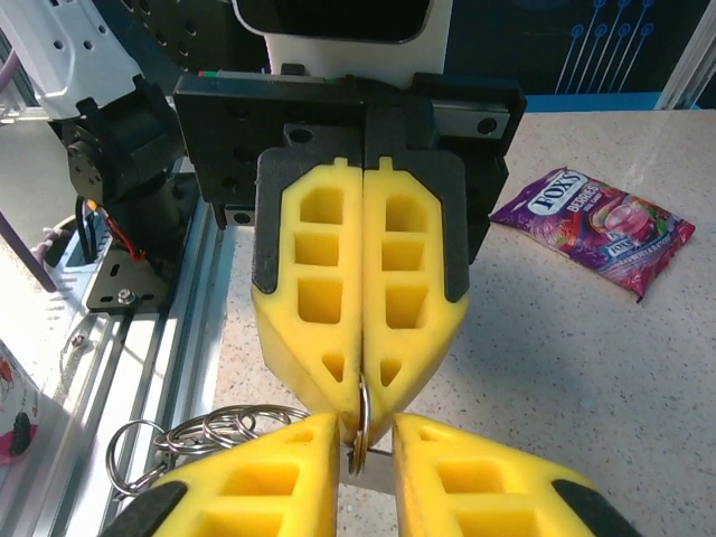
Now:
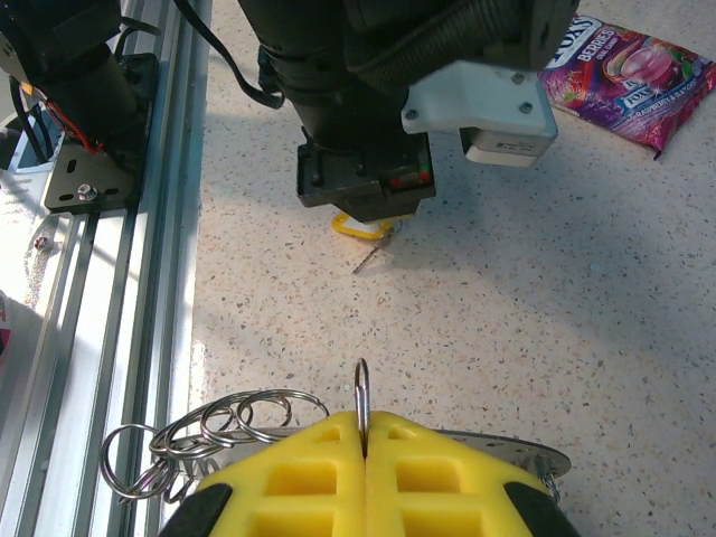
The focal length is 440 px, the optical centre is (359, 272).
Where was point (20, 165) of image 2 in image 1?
[68, 263]
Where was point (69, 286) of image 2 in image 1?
[98, 384]
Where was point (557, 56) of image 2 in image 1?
[549, 205]
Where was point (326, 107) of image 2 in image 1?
hidden
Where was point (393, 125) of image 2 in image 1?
hidden
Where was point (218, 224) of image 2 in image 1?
[241, 335]
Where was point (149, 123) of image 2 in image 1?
[187, 235]
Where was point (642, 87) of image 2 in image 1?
[623, 239]
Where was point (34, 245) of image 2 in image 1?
[71, 342]
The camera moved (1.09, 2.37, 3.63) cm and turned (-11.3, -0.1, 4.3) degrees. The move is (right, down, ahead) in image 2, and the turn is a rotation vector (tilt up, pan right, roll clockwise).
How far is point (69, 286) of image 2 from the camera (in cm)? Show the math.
Same point in image 1: (98, 384)
Lens distortion: small
Without the rotation = (98, 384) rotated by (11.3, 0.1, -4.3) degrees = (113, 313)
Parallax in x = 113 - 69 = 44 px
Pixels from centre = 113 - 359 = -246 px
Depth = (focal length * move right - pixels from centre * move ahead) / parallax = (440 * 1.09 - (-246) * 3.63) / 44 = (479.6 - (-892.98)) / 44 = 1372.58 / 44 = 31.2 cm
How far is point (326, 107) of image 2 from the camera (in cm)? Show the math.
Same point in image 1: hidden, so can't triangulate
Depth by eye ≈ 19.0 cm
